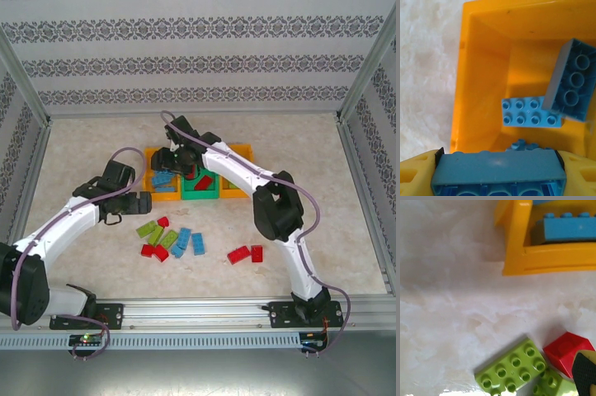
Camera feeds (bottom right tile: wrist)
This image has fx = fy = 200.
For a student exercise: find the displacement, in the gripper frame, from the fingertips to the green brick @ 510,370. 0.032 meters to the right, 0.076 meters down, 0.059 meters forward
